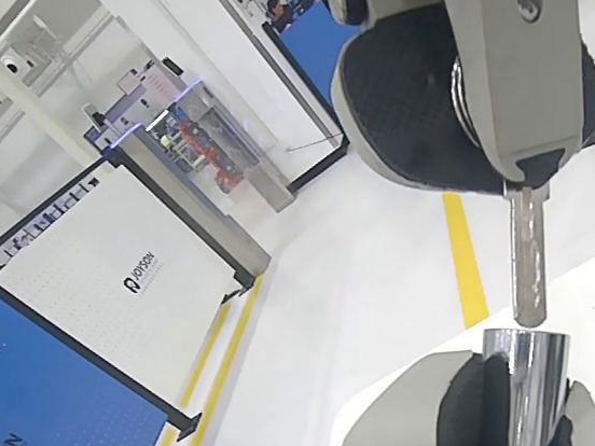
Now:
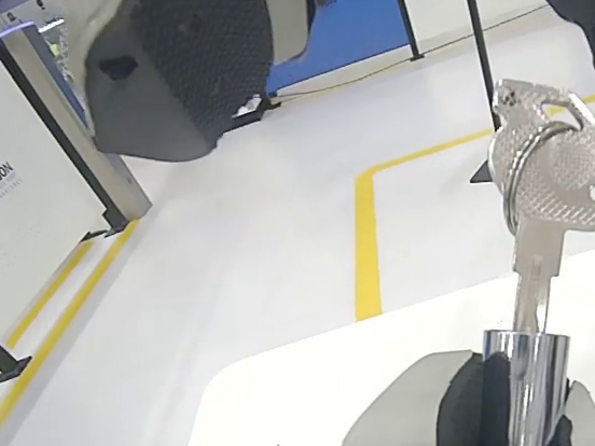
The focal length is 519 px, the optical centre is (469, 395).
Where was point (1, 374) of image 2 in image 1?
[181, 432]
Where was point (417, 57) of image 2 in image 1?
hidden
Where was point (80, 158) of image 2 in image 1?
[205, 232]
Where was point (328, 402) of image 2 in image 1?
hidden
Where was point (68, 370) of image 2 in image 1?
[231, 419]
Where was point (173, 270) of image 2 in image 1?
[298, 313]
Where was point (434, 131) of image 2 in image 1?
hidden
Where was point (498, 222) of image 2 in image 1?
[587, 193]
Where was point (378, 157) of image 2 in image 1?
hidden
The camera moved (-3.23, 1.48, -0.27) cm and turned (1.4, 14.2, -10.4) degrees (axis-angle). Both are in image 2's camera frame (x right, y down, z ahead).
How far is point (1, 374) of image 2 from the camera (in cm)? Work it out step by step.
Match in image 1: (181, 432)
Lens distortion: too large to triangulate
Depth ≈ 222.2 cm
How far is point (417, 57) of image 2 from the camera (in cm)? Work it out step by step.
Match in image 1: hidden, so can't triangulate
Depth ≈ 442.9 cm
